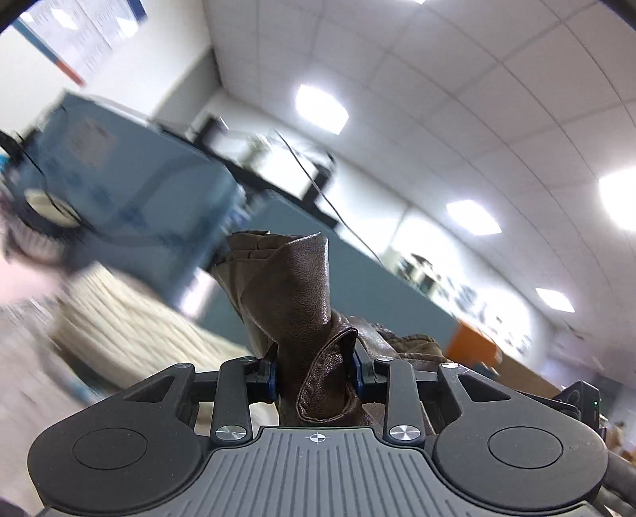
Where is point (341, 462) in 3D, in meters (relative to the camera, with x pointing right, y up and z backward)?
(0.004, -0.038, -0.051)

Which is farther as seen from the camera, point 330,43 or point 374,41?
point 330,43

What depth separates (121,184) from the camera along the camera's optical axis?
0.397m

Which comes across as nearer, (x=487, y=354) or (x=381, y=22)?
(x=487, y=354)

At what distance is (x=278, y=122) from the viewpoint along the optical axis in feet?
12.516

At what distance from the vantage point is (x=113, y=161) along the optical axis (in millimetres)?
393

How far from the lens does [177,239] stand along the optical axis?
412 millimetres

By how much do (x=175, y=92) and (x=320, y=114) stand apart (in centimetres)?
175.5

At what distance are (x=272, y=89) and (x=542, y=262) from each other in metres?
4.081

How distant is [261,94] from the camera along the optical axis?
3.342m

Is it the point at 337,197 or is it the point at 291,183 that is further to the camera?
the point at 337,197

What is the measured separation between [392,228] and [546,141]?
104.22 inches

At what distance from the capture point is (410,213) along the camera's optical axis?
4.129m

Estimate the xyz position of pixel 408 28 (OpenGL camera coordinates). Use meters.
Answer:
(0.604, 1.648, -1.430)

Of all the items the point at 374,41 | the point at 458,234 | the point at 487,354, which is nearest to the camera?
the point at 487,354

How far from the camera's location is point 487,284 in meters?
4.134

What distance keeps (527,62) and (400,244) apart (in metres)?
3.120

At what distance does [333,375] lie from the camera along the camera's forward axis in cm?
11.0

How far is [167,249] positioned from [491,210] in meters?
3.404

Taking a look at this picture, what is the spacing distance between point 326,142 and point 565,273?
3.715m

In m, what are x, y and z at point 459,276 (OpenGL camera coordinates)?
(2.096, -0.068, -4.107)

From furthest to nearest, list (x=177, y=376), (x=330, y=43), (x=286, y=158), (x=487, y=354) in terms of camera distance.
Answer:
(x=330, y=43) → (x=487, y=354) → (x=286, y=158) → (x=177, y=376)

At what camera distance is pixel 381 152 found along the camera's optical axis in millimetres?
3321
